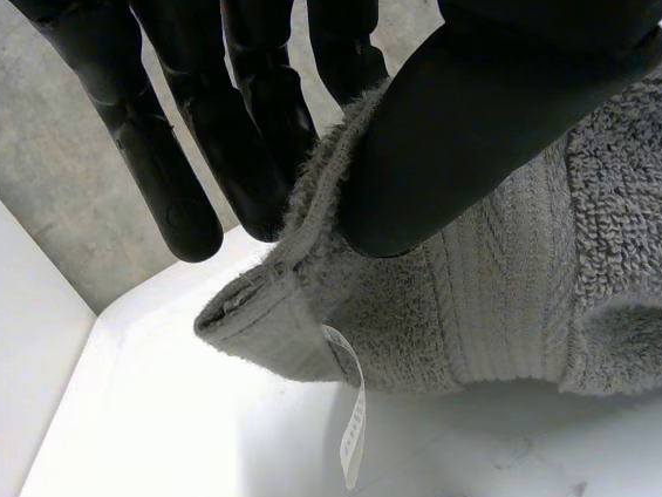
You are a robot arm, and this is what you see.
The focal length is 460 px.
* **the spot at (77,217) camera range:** 637 mm.
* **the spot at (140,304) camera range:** 598 mm.
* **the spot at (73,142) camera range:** 609 mm.
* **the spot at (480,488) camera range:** 175 mm.
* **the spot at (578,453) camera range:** 169 mm.
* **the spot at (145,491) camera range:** 271 mm.
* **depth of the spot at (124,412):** 365 mm.
